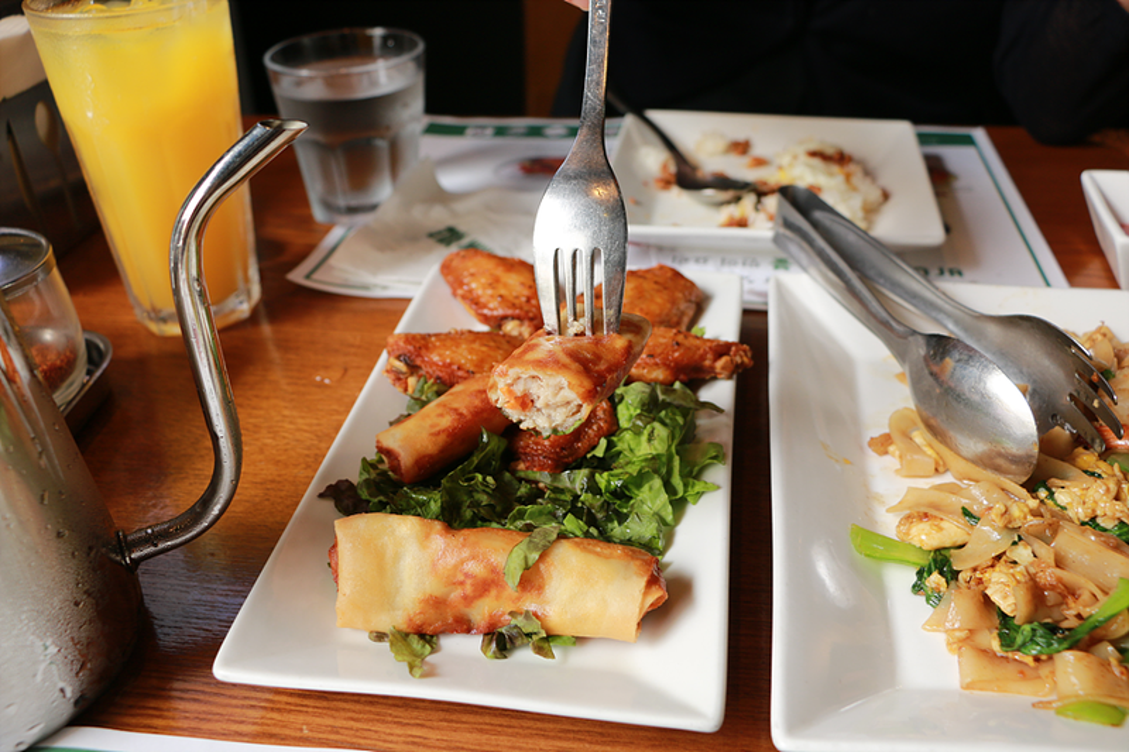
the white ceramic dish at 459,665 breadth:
133 millimeters
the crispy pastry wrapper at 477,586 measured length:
94 millimeters
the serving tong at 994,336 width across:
55 millimeters
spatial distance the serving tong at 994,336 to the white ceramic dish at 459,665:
237 millimeters
